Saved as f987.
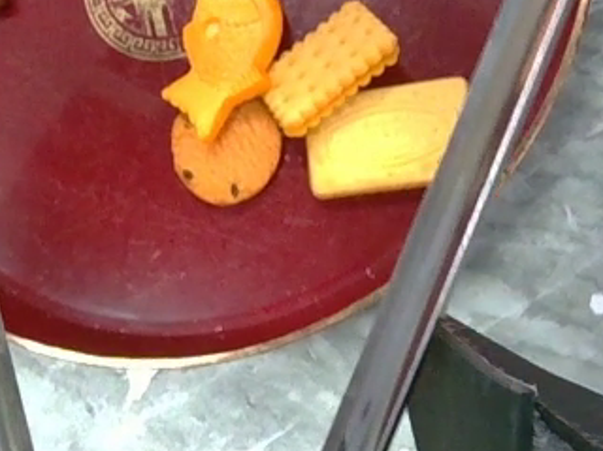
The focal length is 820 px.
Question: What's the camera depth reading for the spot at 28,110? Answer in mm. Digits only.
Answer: 321

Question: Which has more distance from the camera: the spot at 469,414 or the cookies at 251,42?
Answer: cookies at 251,42

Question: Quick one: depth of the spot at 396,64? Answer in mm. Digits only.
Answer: 294

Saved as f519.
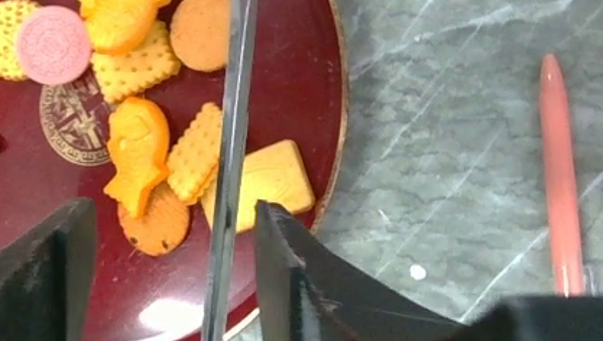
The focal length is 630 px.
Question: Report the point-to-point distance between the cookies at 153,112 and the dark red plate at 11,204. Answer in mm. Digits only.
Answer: 119

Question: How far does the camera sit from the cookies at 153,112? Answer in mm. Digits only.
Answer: 321

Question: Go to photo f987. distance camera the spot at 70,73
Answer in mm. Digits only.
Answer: 319

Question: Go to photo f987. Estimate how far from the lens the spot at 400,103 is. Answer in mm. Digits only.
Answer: 282

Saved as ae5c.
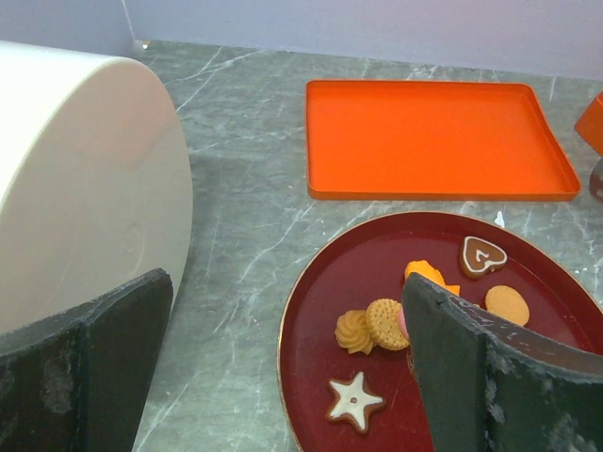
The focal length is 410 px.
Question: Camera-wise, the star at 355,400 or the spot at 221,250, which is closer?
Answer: star at 355,400

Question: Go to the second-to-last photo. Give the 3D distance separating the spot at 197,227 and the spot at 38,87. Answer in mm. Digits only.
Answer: 132

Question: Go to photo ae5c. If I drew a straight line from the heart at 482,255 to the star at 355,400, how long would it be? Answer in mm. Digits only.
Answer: 198

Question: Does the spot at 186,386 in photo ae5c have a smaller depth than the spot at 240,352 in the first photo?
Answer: Nope.

